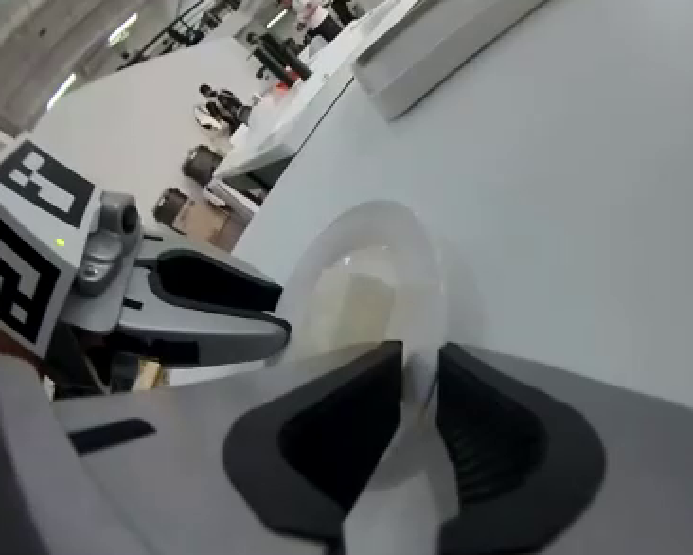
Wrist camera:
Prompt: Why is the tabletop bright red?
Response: The tabletop isn't red; it's a pale grey-white.

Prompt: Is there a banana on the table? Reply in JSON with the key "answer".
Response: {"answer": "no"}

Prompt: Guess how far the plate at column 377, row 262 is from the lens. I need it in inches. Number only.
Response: 6.6

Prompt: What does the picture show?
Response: Gripper jaws hold the edge of a whitish, rounded dish with something pale in it at a light-coloured table, with another gripper to the left and a cluttered room behind.

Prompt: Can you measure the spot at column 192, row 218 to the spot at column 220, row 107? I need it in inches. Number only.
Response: 70.1

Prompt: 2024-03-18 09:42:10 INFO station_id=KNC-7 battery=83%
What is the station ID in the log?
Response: KNC-7

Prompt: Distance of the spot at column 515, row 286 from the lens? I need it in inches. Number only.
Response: 4.3

